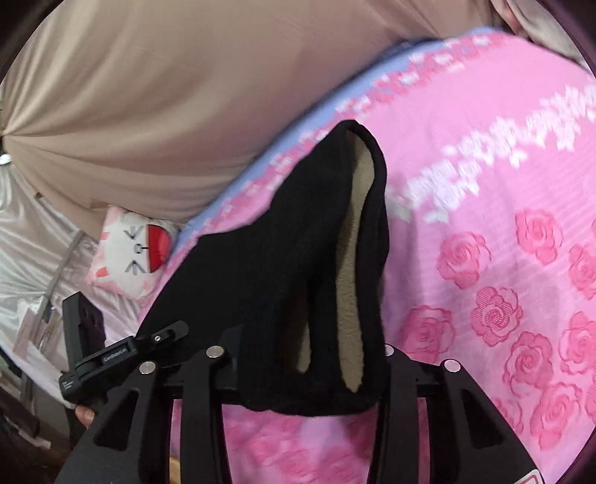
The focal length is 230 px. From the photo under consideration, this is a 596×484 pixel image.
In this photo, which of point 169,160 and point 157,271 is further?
point 157,271

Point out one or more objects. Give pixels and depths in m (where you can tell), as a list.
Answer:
- white cat-face pillow [134, 253]: 0.686 m
- pants [298, 261]

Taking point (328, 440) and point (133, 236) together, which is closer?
point (328, 440)

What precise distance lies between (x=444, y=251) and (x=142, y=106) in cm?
56.4

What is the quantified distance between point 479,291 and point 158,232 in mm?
906

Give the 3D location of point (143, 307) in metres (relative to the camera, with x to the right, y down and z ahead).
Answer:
(-0.671, 0.249, 0.808)

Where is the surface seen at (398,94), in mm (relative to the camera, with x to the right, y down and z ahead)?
(148, -231, 265)

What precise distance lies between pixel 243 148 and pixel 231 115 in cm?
11.6

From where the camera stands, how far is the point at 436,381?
0.064 m

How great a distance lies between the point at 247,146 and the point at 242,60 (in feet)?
0.739

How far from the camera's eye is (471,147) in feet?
0.462

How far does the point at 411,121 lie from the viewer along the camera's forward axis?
21.6 centimetres

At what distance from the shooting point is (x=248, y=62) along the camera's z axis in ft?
0.990

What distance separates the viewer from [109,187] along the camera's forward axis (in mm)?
565

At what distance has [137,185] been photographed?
569 millimetres

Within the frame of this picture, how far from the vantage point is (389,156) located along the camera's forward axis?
8.42 inches

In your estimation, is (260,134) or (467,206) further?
(260,134)

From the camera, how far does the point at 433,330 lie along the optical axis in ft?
0.352
